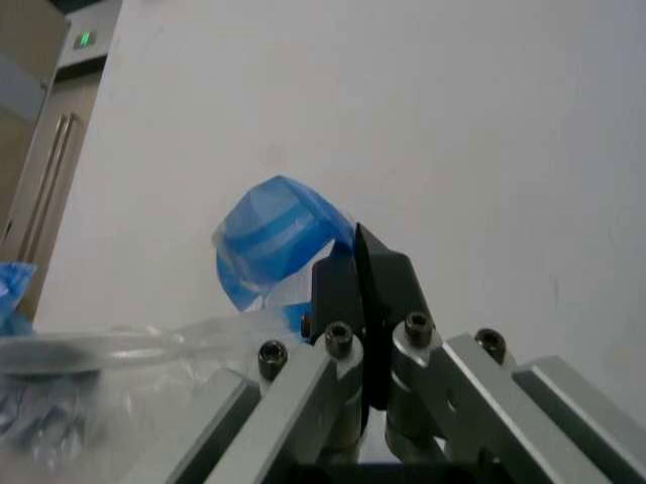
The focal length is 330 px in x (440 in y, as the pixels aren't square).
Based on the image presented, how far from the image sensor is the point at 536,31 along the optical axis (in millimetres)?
368

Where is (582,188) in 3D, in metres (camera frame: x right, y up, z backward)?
(0.266, 0.043, -0.328)

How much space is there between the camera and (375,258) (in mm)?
116

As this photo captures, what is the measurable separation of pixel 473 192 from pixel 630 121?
16.0 cm

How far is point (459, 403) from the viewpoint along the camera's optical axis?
0.073 m

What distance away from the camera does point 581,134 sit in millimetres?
339

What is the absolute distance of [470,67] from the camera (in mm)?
398

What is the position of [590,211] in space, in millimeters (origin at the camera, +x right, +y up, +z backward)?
(270, 25, -323)

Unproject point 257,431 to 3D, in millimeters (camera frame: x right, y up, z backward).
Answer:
(-12, -27, -63)

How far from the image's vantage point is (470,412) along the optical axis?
0.229 ft

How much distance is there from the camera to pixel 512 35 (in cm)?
38.0

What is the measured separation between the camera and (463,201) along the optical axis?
36.3 cm

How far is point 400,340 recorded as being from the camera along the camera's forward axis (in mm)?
89
